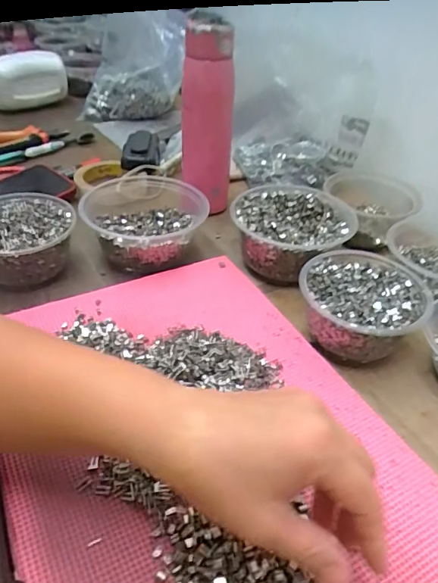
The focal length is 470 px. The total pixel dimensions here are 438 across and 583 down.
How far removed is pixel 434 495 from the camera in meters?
0.33

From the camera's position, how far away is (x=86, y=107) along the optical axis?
0.87 meters

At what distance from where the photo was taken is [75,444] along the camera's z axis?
24.7 centimetres

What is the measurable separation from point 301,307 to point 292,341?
0.06m

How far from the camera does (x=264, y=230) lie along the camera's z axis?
494 mm

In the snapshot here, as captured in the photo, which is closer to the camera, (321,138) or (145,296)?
(145,296)

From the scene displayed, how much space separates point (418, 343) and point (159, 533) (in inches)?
11.93

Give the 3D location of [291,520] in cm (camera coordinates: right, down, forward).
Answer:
(3.4, 10.8, 22.1)

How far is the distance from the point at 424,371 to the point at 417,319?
0.221 feet

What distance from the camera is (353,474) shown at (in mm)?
219

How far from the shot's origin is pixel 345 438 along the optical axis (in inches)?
8.99

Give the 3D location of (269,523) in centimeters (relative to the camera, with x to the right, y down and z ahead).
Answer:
(2.3, 10.7, 21.6)

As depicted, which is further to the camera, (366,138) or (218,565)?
(366,138)

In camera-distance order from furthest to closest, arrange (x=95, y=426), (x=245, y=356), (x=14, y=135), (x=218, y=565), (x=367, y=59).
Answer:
(x=14, y=135) → (x=367, y=59) → (x=245, y=356) → (x=218, y=565) → (x=95, y=426)

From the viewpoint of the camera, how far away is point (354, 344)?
15.76 inches

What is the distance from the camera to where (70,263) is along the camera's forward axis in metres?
0.52

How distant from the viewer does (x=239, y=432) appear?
0.22 meters

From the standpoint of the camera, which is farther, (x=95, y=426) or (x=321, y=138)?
(x=321, y=138)

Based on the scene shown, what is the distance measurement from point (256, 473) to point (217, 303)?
25.3cm

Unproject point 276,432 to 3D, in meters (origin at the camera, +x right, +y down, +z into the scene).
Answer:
(0.028, 0.067, 0.222)

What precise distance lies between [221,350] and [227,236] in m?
0.24

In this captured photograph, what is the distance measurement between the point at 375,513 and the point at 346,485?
2.3cm

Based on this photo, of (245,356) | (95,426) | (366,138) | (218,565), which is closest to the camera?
(95,426)
